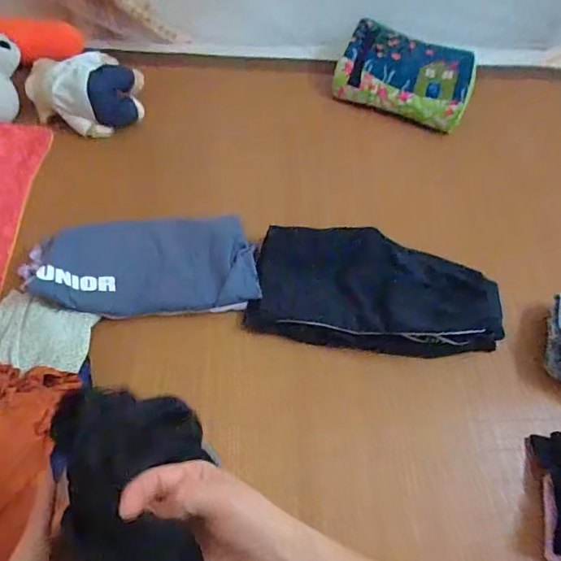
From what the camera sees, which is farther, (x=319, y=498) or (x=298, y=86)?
(x=298, y=86)

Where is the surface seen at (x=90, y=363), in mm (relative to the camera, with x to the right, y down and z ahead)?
(-330, 145, 840)

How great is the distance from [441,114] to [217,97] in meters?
0.572

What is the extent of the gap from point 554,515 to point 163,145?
3.708 feet

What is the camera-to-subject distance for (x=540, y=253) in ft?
4.379

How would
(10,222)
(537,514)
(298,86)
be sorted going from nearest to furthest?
(537,514)
(10,222)
(298,86)

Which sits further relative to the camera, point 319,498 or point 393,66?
point 393,66

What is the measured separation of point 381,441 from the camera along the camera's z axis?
32.82 inches

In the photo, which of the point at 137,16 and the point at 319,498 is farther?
the point at 137,16

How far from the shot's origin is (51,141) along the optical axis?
3.692ft

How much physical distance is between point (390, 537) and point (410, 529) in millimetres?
36

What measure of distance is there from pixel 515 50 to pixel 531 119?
0.255 metres

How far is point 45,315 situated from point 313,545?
67.5 centimetres

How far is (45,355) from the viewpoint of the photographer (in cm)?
79.6

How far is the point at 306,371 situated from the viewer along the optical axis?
86.2cm

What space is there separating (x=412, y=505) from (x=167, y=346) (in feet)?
1.639

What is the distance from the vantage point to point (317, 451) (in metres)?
0.818

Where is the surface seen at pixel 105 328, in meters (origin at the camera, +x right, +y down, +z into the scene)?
(-0.317, 0.088, 0.873)

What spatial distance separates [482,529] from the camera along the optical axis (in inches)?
30.38

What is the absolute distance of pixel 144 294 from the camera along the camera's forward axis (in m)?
0.905

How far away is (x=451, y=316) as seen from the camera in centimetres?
90.5

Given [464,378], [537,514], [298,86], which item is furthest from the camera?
[298,86]

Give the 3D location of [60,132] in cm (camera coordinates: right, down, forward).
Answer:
(-51.9, -34.8, 113.9)
